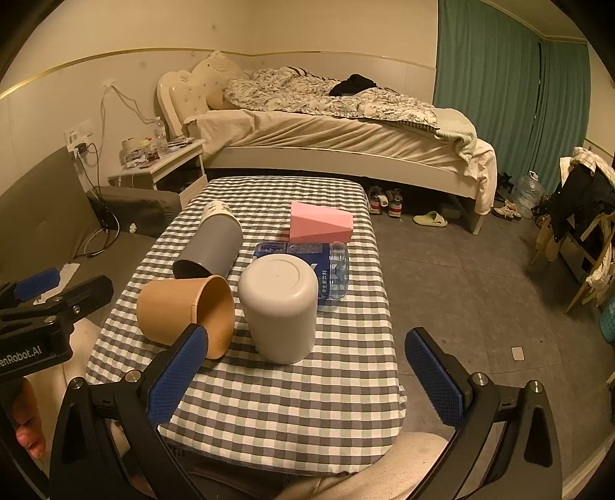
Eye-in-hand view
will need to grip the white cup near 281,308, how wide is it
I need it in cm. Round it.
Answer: Close to 6 cm.
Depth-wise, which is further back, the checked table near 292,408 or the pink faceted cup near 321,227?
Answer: My answer is the pink faceted cup.
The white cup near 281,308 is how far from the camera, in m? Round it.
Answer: It's roughly 0.18 m from the lens.
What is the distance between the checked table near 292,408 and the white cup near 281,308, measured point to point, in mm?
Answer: Straight line: 111 mm.
